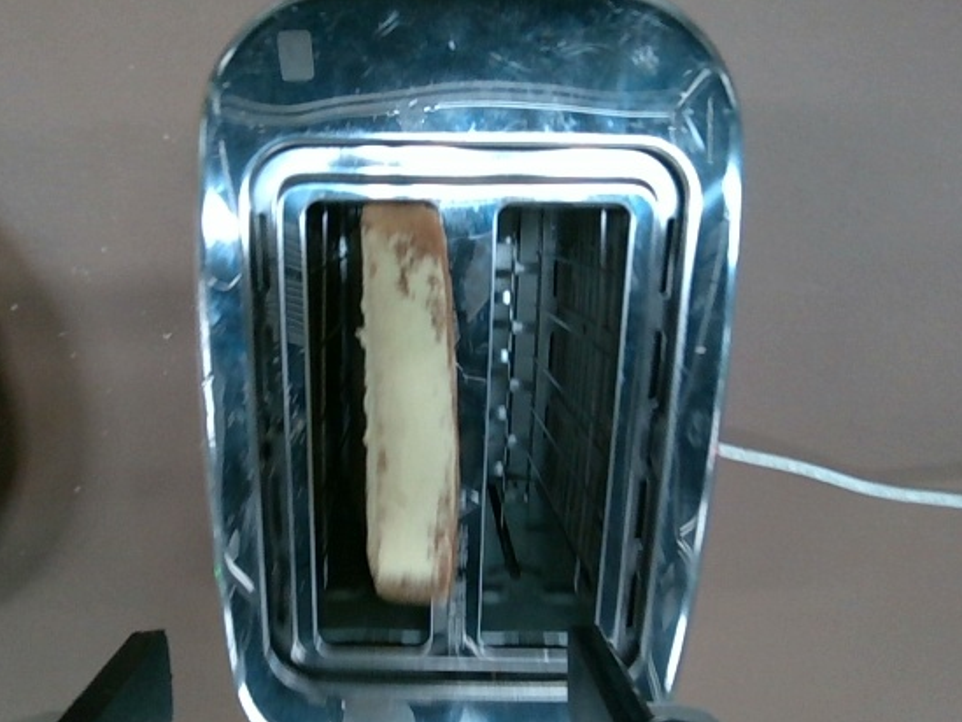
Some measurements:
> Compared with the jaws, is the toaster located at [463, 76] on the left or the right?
right
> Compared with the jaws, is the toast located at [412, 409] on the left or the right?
right
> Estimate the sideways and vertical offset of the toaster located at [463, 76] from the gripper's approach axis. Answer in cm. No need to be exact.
right by 2 cm and up by 14 cm
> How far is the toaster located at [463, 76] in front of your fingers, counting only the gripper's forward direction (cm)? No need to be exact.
3 cm
